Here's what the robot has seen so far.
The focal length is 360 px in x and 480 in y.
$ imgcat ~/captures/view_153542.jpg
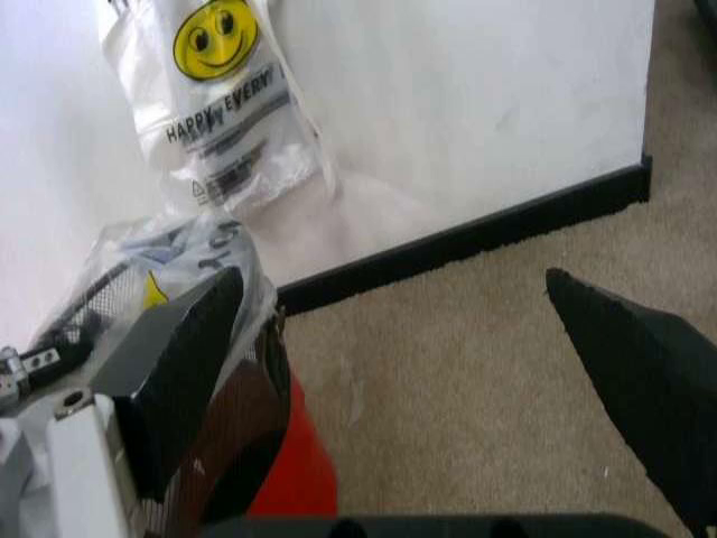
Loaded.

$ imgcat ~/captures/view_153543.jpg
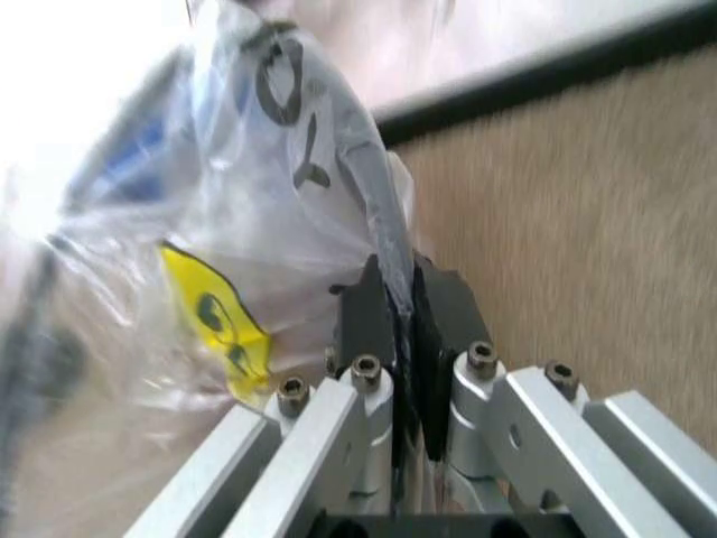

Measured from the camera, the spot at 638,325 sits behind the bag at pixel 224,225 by 16.7 cm.
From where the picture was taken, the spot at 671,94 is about 37.6 cm away.
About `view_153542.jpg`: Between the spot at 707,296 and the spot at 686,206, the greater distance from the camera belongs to the spot at 686,206.
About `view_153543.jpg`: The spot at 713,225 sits 33.0 cm from the camera.
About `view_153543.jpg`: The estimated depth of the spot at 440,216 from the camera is 43.9 cm.
